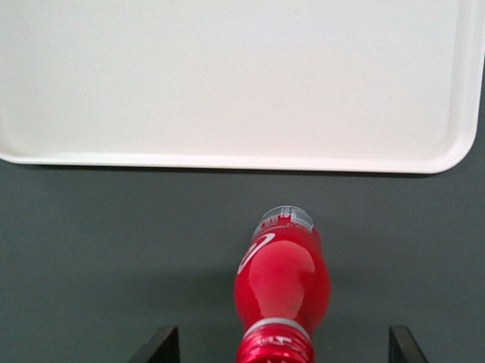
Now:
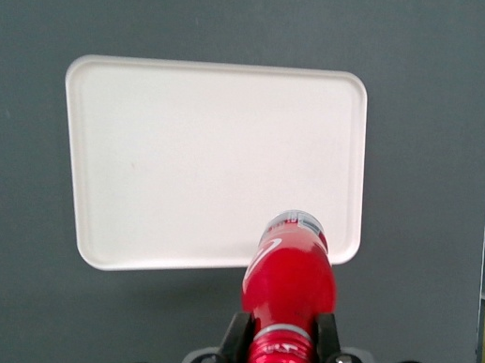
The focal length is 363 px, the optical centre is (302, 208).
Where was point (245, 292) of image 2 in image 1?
moved
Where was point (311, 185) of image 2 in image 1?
[389, 18]
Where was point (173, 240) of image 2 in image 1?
[136, 117]
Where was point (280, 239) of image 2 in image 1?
moved
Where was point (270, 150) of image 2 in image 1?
out of view
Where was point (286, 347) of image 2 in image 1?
moved
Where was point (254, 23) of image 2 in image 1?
out of view
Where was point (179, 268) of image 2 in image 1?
[148, 170]
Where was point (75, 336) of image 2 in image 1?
out of view
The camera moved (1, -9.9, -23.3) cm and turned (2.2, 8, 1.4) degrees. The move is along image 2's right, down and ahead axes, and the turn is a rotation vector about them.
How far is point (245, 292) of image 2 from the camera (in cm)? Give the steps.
Same point in image 1: it moved, so can't triangulate
Depth by eye ≈ 17.3 cm
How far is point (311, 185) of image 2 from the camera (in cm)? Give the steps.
Same point in image 1: (389, 18)
Lens distortion: small
With the camera's turn undone = (389, 18) rotated by (-2.2, -8, -1.4) degrees = (331, 38)
Shift in y = 38 − 185 = -147 px
Pixels from centre = 38 − 208 = -170 px
Depth = (focal length × move down − pixels from centre × move ahead) / shift = (363 × (-9.9) − (-170) × (-23.3)) / (-147) = (-3593.7 − 3961) / (-147) = -7554.7 / (-147) = 51.4 cm
